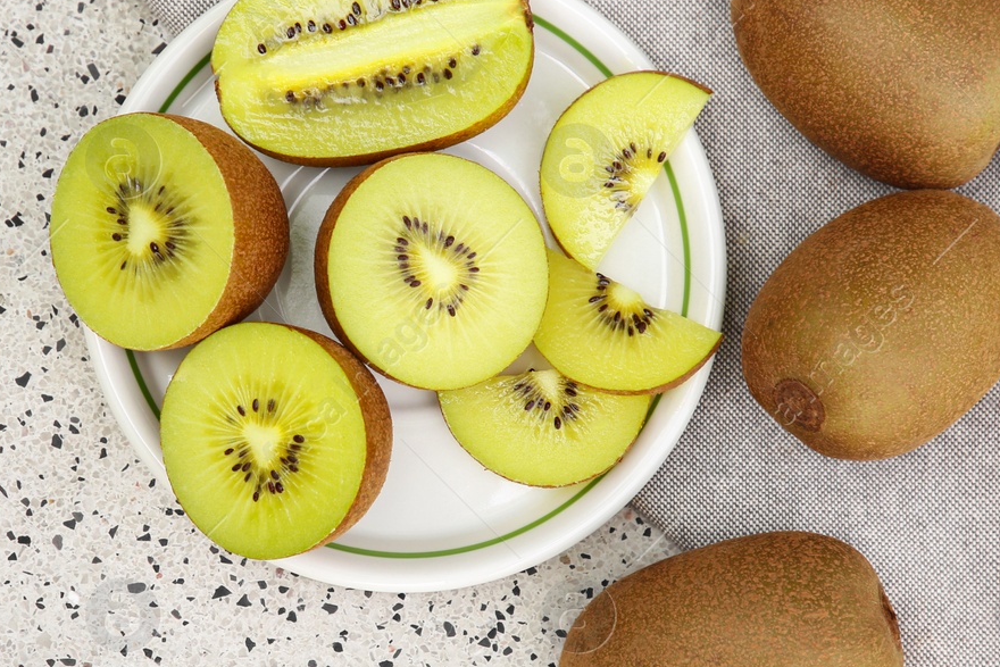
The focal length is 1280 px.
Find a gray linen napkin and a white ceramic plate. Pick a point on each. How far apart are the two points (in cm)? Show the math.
Gray linen napkin: pixel (735, 467), depth ≈ 26.6 cm
White ceramic plate: pixel (430, 464), depth ≈ 26.4 cm
Offset across the image ≈ 6.4 cm
Depth offset = 26.6 − 26.4 = 0.2 cm
Total distance = √(offset across the image² + depth offset²) = √(6.4² + 0.2²) = 6.4 cm
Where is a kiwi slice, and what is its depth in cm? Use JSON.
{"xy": [377, 46], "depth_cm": 24.7}
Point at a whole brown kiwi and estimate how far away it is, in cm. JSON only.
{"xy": [735, 656], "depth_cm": 23.9}
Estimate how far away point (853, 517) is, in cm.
26.6
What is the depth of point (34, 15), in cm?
27.7
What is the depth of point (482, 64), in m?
0.247
